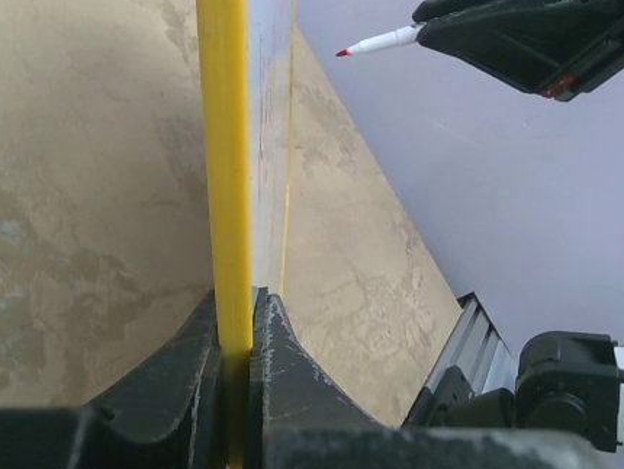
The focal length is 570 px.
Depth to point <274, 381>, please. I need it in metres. about 0.096 m
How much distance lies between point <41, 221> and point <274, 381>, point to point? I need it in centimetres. about 22.4 cm
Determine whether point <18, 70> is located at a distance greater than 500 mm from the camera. no
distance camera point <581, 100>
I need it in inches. about 25.9 in
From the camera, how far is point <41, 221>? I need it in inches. about 10.8 in
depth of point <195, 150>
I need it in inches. about 16.3 in
